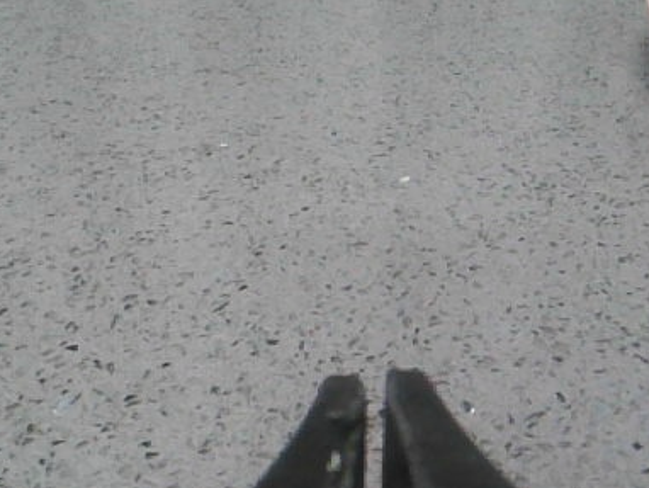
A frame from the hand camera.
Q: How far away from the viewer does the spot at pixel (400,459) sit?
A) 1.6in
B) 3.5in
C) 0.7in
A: B) 3.5in
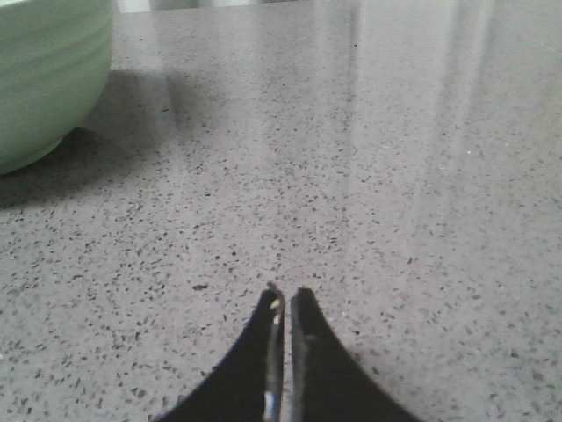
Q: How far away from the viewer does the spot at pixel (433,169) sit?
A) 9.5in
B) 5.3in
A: A) 9.5in
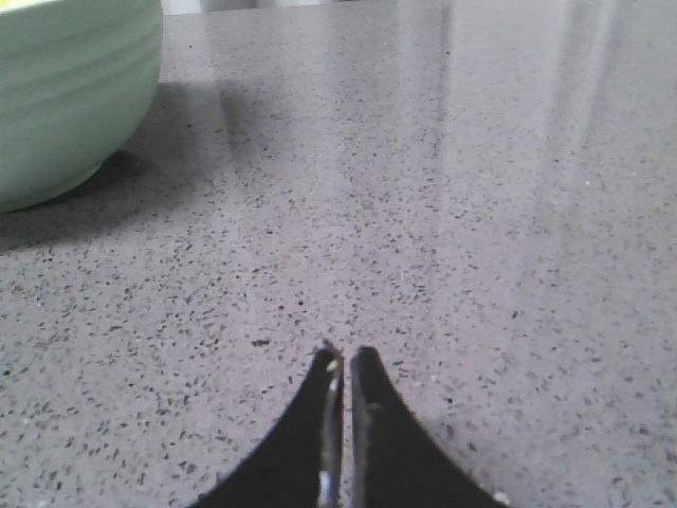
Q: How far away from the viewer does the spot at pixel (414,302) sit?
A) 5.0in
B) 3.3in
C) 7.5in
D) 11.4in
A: C) 7.5in
